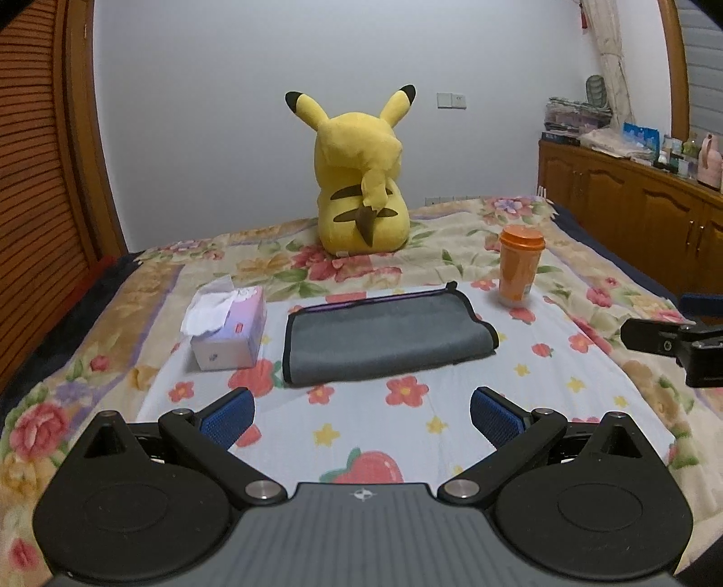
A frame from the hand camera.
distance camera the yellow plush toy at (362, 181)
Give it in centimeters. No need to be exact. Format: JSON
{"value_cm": 72}
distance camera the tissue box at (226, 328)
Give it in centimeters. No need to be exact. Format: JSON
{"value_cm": 44}
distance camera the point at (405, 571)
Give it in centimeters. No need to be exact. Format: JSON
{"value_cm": 4}
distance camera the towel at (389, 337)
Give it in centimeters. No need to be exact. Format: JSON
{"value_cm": 49}
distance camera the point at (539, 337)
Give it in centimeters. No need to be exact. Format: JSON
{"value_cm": 48}
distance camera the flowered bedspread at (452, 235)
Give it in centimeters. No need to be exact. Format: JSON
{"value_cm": 90}
